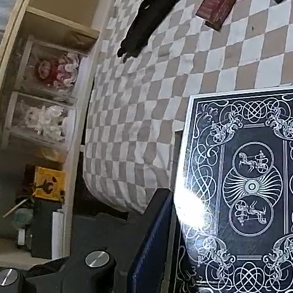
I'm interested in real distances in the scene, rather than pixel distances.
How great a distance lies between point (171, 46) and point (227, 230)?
0.49 meters

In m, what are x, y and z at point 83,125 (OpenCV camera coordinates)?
(-0.182, -0.056, 0.919)

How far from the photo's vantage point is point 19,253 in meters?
0.91

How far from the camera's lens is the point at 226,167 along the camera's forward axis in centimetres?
11.7

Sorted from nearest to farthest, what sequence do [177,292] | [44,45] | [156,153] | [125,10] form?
[177,292] → [156,153] → [125,10] → [44,45]

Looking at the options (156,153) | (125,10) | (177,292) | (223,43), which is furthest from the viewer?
(125,10)

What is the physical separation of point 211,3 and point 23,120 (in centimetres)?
68.7

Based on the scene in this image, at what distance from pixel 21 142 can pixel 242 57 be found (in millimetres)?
752

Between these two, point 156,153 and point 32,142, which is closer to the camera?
point 156,153

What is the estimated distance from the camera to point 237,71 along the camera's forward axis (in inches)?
14.99

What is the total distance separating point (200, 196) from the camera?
0.12m

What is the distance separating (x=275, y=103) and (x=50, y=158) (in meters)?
0.94

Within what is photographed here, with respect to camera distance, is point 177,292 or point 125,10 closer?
point 177,292

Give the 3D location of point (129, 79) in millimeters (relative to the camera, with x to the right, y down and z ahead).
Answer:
(-39, -139, 683)

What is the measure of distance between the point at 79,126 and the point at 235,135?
0.83 m

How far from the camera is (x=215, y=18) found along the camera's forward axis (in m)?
0.44

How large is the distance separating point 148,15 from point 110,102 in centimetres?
21.4

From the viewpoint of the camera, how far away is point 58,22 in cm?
87.9

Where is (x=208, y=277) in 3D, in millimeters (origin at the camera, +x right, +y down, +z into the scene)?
(18, 44, 103)

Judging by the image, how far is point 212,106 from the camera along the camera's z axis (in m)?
0.13

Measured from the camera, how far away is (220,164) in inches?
4.68

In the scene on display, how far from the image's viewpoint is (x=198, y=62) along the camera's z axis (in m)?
0.47
